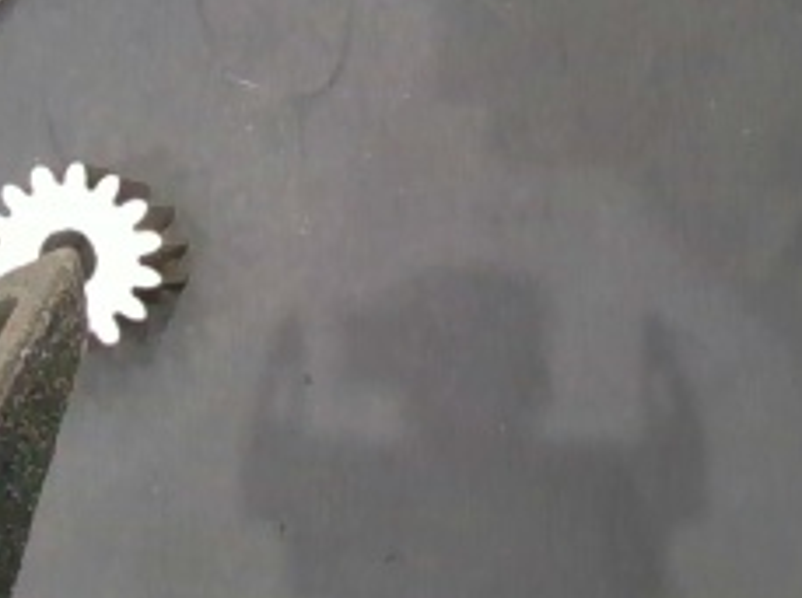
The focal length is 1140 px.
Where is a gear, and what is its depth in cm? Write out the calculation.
Location: (92, 215)
Endpoints: (6, 191), (168, 295)
Span in the image = √((168 − 6)² + (295 − 191)²) = 193 px
Actual span ≈ 5.4 cm
Distance = focal length × actual span / span in the image = 1140 × 5.4 / 193 = 31.9 cm
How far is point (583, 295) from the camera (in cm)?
32.7
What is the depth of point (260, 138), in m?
0.327
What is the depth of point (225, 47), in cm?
32.6
